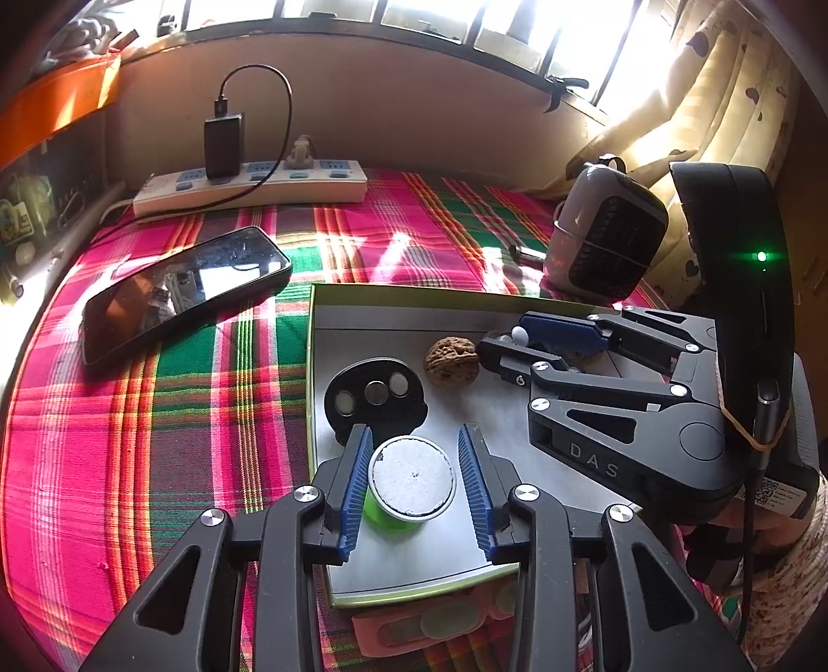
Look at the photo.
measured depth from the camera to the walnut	167 millimeters
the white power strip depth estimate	277 millimeters
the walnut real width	29 millimeters
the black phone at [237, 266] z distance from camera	188 millimeters
